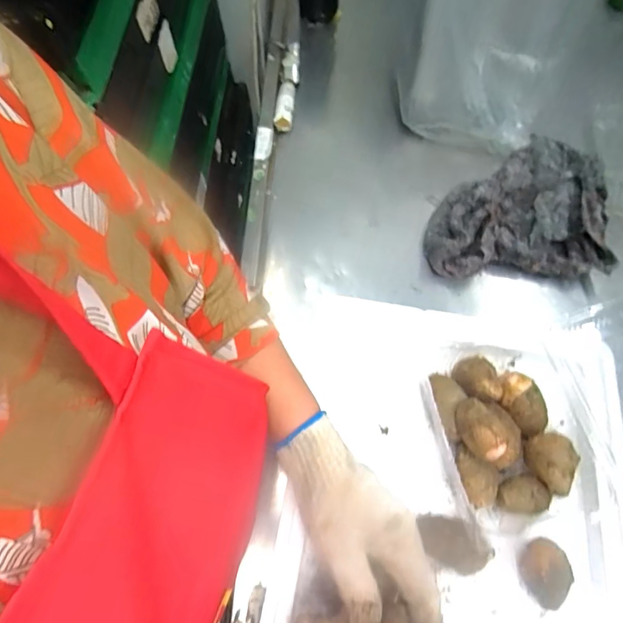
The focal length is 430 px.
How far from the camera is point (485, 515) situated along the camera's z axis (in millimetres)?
396

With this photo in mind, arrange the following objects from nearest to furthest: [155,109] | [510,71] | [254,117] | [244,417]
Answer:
[244,417], [155,109], [510,71], [254,117]

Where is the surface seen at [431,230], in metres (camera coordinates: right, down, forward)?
(0.152, -0.103, 0.549)

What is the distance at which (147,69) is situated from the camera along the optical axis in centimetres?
42.7

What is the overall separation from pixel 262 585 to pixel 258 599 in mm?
21

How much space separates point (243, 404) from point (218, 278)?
12.1 centimetres

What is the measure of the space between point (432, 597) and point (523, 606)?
144mm

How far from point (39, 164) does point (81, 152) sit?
3.8 cm

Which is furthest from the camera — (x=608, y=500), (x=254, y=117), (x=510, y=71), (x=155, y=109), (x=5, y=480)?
(x=254, y=117)

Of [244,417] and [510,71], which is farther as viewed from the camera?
[510,71]

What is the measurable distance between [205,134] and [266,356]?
40.1 centimetres

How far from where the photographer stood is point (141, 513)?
18.8 centimetres

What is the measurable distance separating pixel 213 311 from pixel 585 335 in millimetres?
361

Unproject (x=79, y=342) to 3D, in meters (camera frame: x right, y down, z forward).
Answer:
(-0.086, 0.012, 0.161)

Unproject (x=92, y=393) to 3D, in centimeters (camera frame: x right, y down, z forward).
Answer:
(-8.9, 3.3, 17.7)

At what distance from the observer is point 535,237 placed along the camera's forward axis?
20.67 inches

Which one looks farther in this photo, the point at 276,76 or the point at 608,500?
the point at 276,76

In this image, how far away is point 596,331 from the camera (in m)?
0.424

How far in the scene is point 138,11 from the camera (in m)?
0.414

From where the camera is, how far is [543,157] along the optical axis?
0.581 metres

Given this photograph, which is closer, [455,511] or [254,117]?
[455,511]

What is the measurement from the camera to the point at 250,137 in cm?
85.0

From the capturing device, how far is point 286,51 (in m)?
0.682
